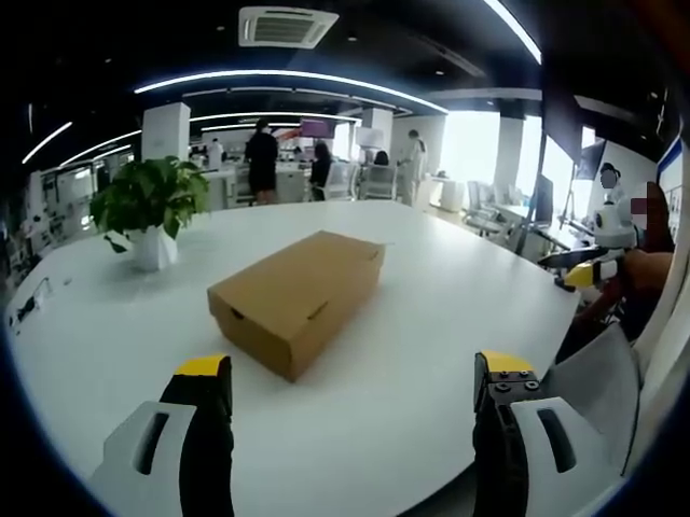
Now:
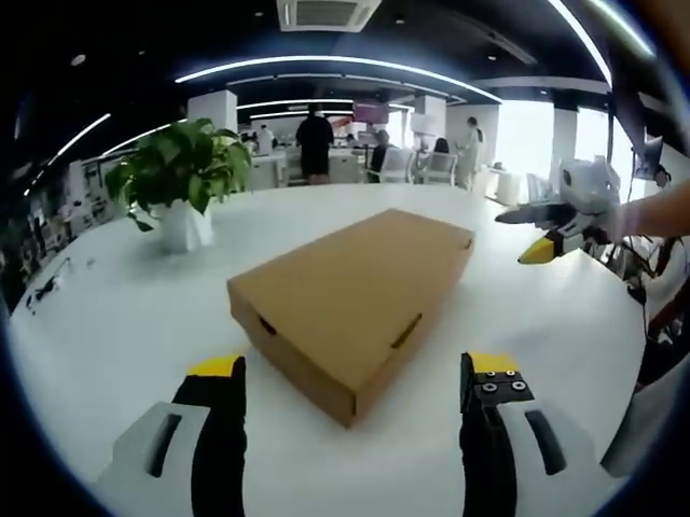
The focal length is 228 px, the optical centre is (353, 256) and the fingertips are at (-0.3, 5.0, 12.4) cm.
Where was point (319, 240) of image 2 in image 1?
[269, 257]
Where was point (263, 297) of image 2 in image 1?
[236, 297]
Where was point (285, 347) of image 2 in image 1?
[250, 324]
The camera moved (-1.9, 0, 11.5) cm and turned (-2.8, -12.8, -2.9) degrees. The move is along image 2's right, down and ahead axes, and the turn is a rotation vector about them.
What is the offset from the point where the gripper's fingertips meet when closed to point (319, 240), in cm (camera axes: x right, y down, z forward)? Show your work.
Same point in image 1: (269, 257)
Lens distortion: small
Corrected for the turn = (269, 257) rotated by (2.8, 12.8, 2.9) degrees = (324, 243)
Shift in x = 324 − 319 = 5 px, too small to triangulate
Estimated depth ≈ 26.7 cm
Right of the camera = (x − centre x) × depth ÷ focal length = (319 − 353) × 26.7 ÷ 228 = -4.0 cm
Down from the camera = (y − centre y) × depth ÷ focal length = (240 − 256) × 26.7 ÷ 228 = -1.9 cm
Offset = (right, down, depth) − fingertips = (-4.0, -1.9, 26.7) − (-0.3, 5.0, 12.4) = (-3.7, -6.9, 14.3) cm
Between the fingers? no
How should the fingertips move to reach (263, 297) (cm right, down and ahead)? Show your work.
Same point in image 1: (236, 297)
Lens distortion: too large to triangulate
Estimated depth ≈ 17.3 cm
Right of the camera ≈ -7.3 cm
Down from the camera ≈ 3.3 cm
Offset = (right, down, depth) − fingertips = (-7.3, 3.3, 17.3) − (-0.3, 5.0, 12.4) = (-7.0, -1.7, 4.9) cm
Between the fingers? no
